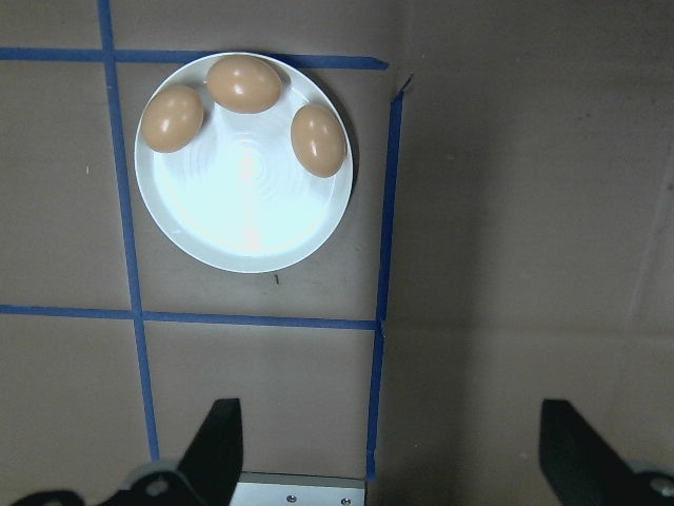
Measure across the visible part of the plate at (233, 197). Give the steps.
True size ~ 18.3 cm
Edge pixels: (135, 162), (352, 162)
Size in pixels = 352 - 135 = 217 px
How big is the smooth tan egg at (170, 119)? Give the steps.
True size ~ 5.5 cm
Edge pixels: (147, 143), (197, 94)
Size in pixels = sqrt((197 - 147)**2 + (143 - 94)**2) = 70 px
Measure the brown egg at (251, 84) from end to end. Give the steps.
True size ~ 5.7 cm
Edge pixels: (206, 84), (281, 84)
Size in pixels = 281 - 206 = 75 px
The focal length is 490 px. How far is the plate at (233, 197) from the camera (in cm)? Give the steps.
Distance = focal length * true size / size in pixels = 490 * 18.3 / 217 = 41.3 cm
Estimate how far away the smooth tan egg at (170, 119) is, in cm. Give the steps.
Distance = focal length * true size / size in pixels = 490 * 5.5 / 70 = 38.5 cm
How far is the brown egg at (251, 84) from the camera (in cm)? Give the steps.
Distance = focal length * true size / size in pixels = 490 * 5.7 / 75 = 37.2 cm
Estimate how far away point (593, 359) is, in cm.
47.4
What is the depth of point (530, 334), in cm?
46.7
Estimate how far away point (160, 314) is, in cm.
47.5
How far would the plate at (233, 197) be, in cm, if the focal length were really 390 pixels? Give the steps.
Distance = focal length * true size / size in pixels = 390 * 18.3 / 217 = 32.9 cm
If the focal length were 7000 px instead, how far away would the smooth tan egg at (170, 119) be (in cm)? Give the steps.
Distance = focal length * true size / size in pixels = 7000 * 5.5 / 70 = 550.0 cm
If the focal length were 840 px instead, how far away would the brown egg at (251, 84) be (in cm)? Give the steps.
Distance = focal length * true size / size in pixels = 840 * 5.7 / 75 = 63.8 cm
